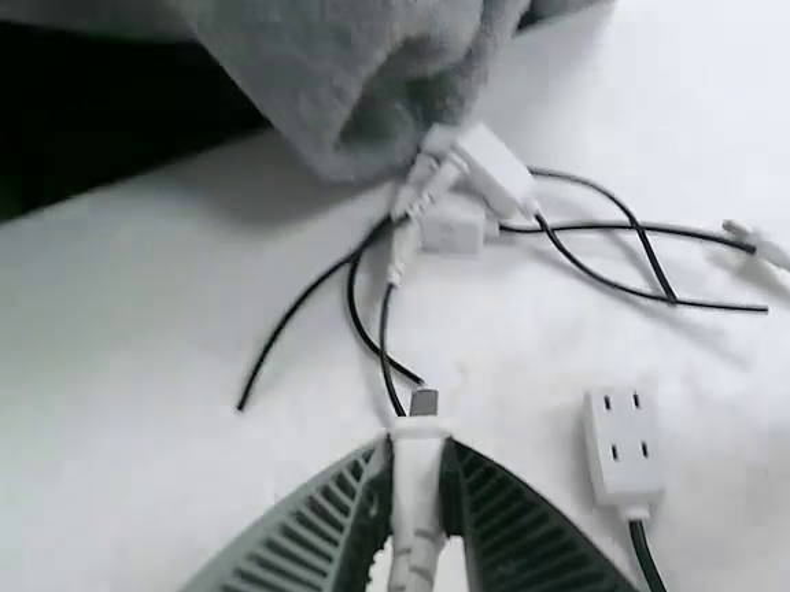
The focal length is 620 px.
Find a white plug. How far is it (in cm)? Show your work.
Pixel: (626, 465)
Edges: (616, 390), (633, 520)
Size in the image = √((633 − 616)² + (520 − 390)²) = 131 px
Physical size ≈ 4.9 cm
Depth = focal length × physical size / size in the image = 620 × 4.9 / 131 = 23.2 cm
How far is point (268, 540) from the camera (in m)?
0.097
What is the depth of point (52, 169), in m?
0.342
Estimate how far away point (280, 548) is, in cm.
9.6
